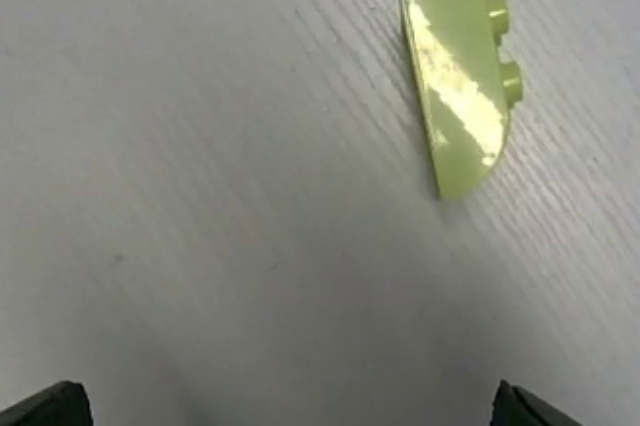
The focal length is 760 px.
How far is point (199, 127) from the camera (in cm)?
21.3
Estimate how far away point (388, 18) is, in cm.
20.2
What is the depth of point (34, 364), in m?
0.231
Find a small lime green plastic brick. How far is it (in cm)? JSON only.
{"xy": [458, 22], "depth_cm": 17.2}
